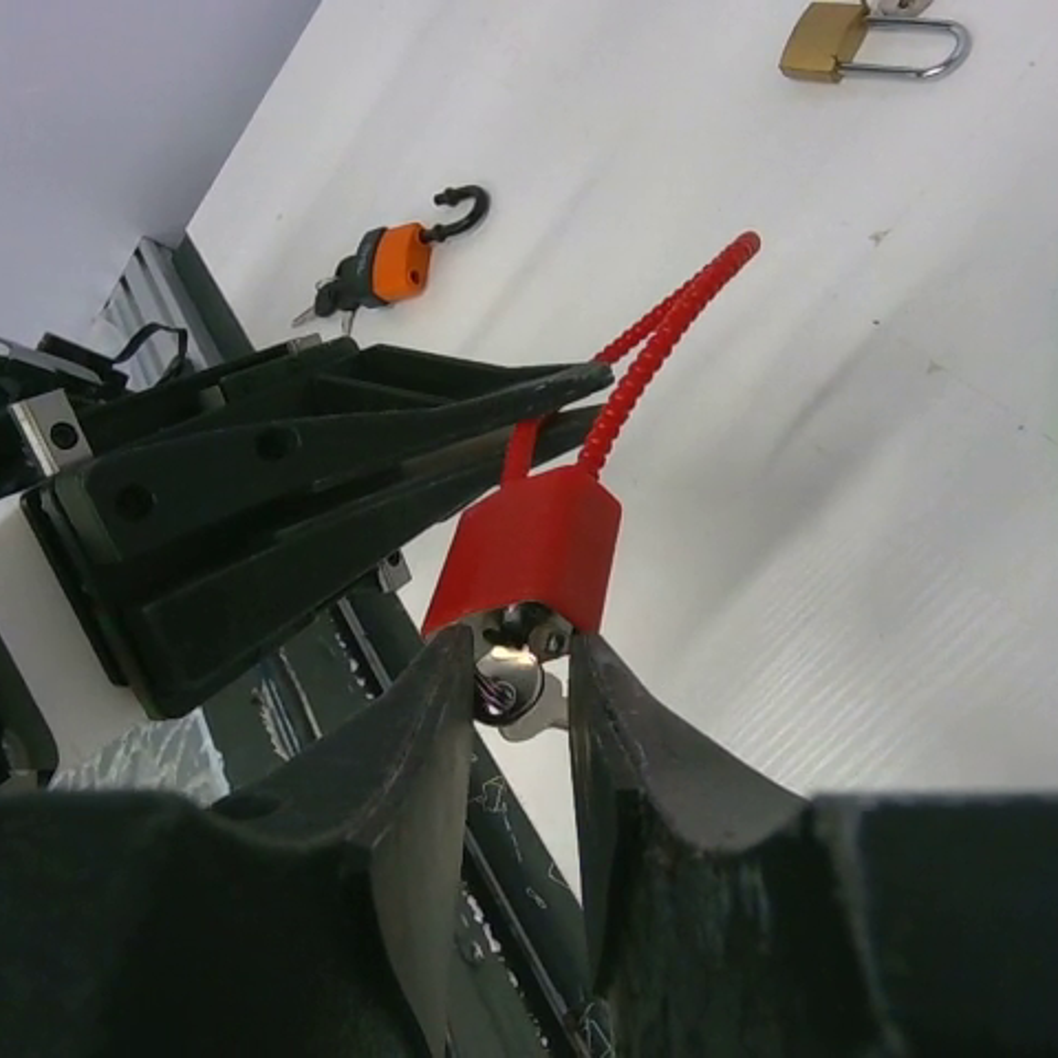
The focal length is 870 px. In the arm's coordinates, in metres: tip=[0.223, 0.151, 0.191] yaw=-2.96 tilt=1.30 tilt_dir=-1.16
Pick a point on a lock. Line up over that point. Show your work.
Lock: pixel (829, 34)
Spot straight below the gripper: (521, 646)
Offset right in the image ≈ 0.024 m
Offset up in the image ≈ 0.278 m
Image right, in the arm's axes = (cos(yaw), sin(yaw)) = (cos(-2.96), sin(-2.96)) = (-0.984, -0.181)
Image up, in the arm's axes = (-sin(yaw), cos(yaw)) = (0.181, -0.984)
Move = offset right × image right + offset up × image up = 0.024 × (-0.984, -0.181) + 0.278 × (0.181, -0.984) = (0.027, -0.278) m
New position = tip + move = (0.223, 0.151) + (0.027, -0.278) = (0.250, -0.127) m
Length of the move = √(0.027² + (-0.278)²) = 0.279 m
Lined up before the move (within 0.02 m)? 0.279 ≥ 0.02, so no
